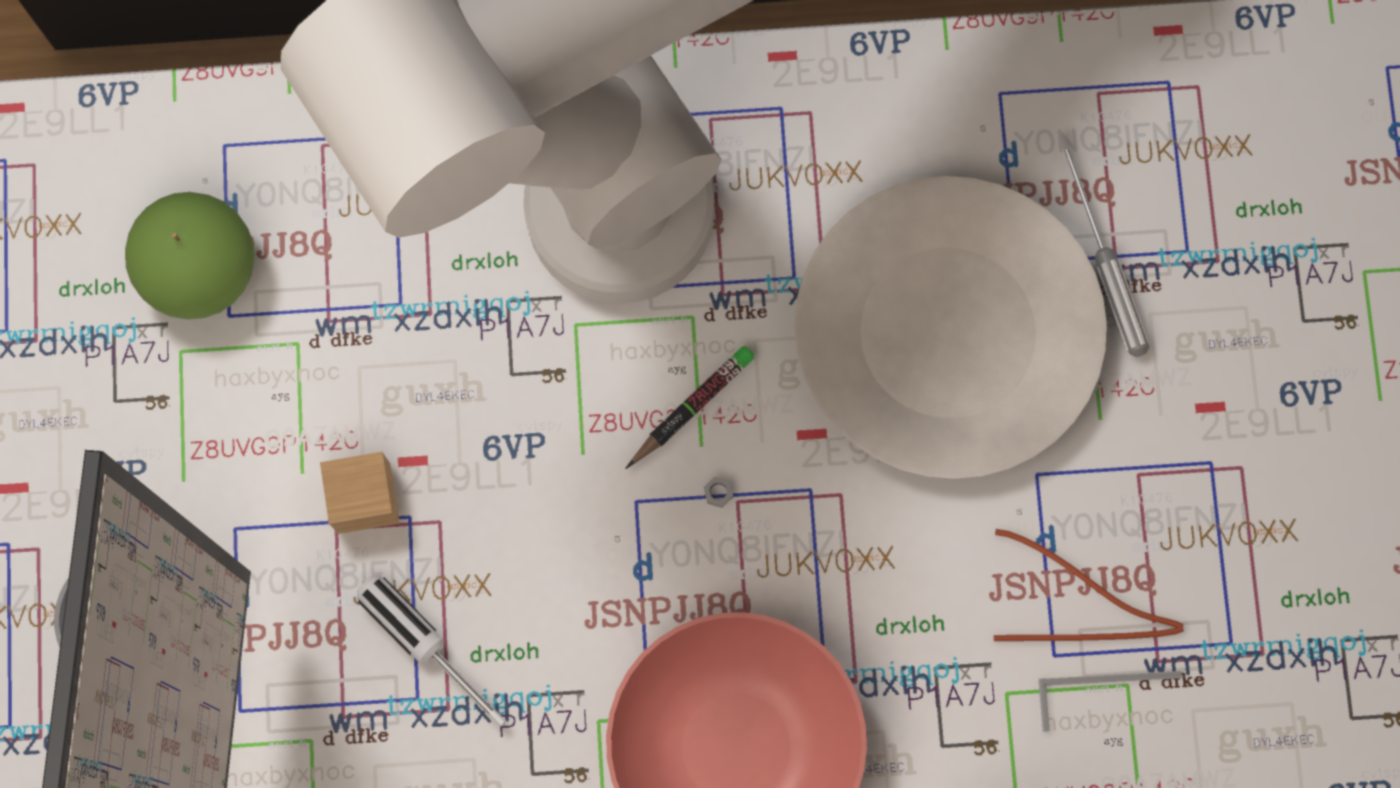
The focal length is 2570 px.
Does the block fit in 0.023 m of space side to side? Yes or no?
Answer: no
Determine the physical width of the plate @ (950, 327).
Answer: roughly 0.19 m
